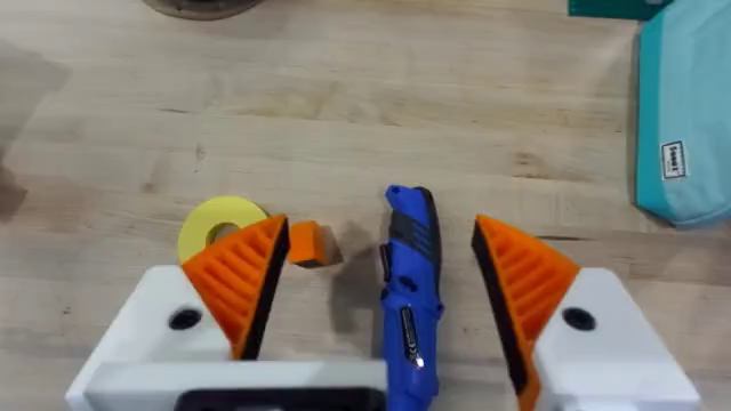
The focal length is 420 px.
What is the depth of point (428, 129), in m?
0.430
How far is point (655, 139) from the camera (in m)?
0.395
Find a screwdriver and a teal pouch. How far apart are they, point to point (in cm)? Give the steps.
Screwdriver: pixel (410, 298), depth ≈ 35.4 cm
Teal pouch: pixel (685, 127), depth ≈ 37.0 cm
Gap in the image plane ≈ 28.7 cm
Depth gap = 37.0 - 35.4 = 1.6 cm
Straight-line distance = √(gap in the image plane² + depth gap²) = √(28.7² + 1.6²) = 28.7 cm
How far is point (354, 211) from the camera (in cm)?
41.2
